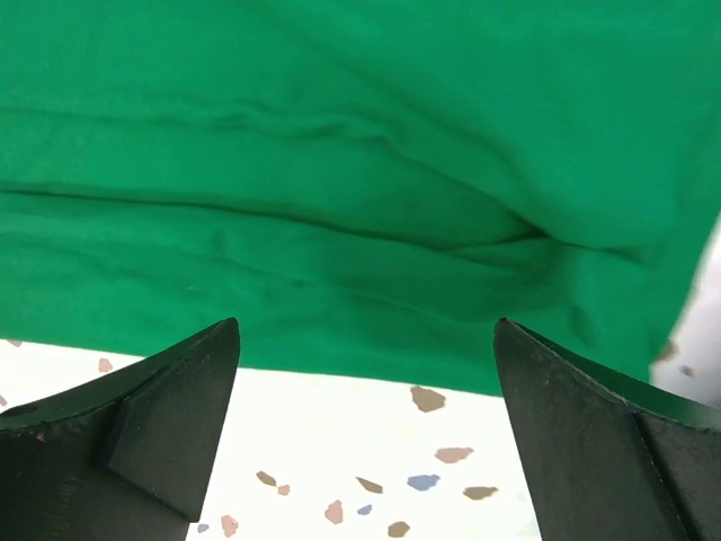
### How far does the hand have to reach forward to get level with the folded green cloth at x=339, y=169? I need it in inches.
Approximately 2.8 inches.

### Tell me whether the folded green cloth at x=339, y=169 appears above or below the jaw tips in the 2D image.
Above.

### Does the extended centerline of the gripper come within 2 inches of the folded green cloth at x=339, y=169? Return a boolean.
True

